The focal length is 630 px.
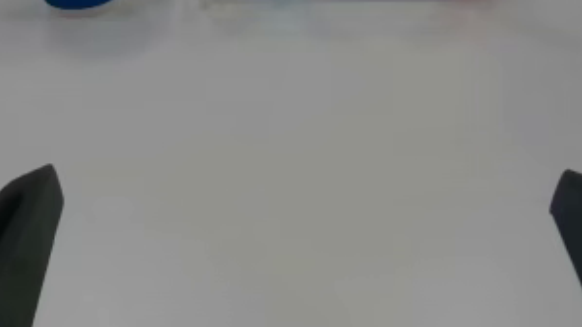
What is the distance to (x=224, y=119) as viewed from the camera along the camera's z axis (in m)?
0.388

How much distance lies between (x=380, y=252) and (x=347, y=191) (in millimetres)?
45

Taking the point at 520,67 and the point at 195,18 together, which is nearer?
the point at 520,67

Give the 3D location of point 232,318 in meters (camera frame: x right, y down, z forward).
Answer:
(-0.026, 0.069, 0.273)

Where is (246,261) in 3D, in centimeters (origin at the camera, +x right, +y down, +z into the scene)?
(-2.2, 4.7, 29.9)

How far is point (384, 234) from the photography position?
0.316 meters

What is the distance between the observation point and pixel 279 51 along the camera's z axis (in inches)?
17.79

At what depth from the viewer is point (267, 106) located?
401mm

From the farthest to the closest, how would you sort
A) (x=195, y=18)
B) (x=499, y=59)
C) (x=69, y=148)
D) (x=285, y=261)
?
(x=195, y=18) → (x=499, y=59) → (x=69, y=148) → (x=285, y=261)

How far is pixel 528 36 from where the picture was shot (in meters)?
0.483

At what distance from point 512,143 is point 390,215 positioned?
10.2cm

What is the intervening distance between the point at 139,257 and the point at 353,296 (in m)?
0.104

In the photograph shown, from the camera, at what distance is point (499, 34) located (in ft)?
1.588

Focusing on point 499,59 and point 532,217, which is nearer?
point 532,217

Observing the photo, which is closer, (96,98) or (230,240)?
(230,240)

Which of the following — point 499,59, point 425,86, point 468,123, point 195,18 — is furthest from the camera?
point 195,18

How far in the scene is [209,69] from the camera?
0.432 meters

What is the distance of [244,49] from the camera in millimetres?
453

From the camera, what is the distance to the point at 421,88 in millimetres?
421

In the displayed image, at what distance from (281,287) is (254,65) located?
7.76 inches

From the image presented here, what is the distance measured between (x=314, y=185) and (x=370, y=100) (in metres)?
0.092

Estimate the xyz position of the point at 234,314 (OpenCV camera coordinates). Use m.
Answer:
(-0.025, 0.067, 0.275)

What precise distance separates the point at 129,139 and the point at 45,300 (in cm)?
12.2
